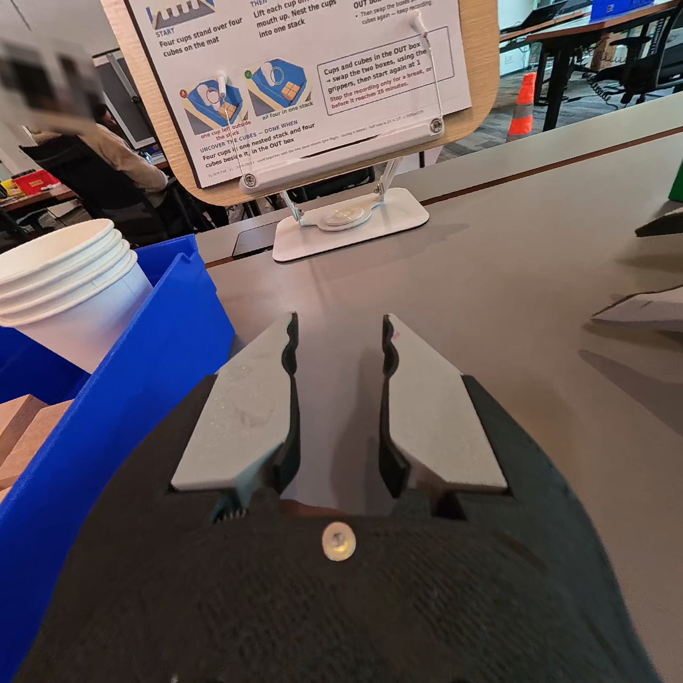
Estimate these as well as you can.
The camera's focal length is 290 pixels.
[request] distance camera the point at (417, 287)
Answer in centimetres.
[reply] 28.9cm
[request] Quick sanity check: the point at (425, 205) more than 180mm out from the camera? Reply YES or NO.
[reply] YES
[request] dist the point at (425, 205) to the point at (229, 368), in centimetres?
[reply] 42.6cm
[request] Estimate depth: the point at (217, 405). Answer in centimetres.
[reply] 8.1cm
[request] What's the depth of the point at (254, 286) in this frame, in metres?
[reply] 0.370m
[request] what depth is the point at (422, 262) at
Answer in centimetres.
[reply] 31.9cm
